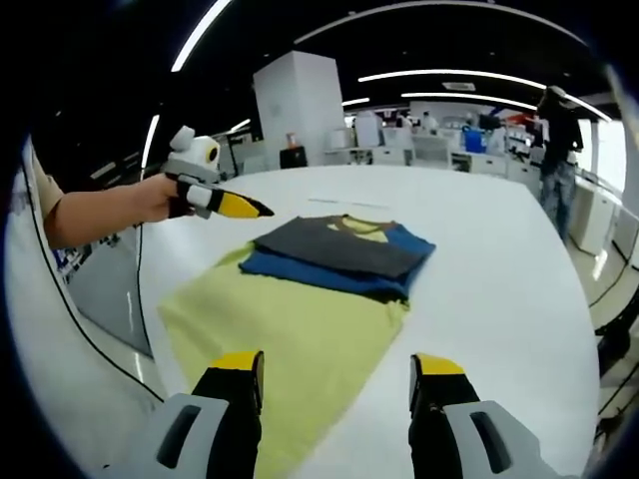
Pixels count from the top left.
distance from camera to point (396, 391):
6 in
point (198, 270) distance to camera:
15 in
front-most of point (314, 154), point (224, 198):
point (224, 198)
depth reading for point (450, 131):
65 in
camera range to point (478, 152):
64 in
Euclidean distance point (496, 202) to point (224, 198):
26 in
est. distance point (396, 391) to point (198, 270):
16 in
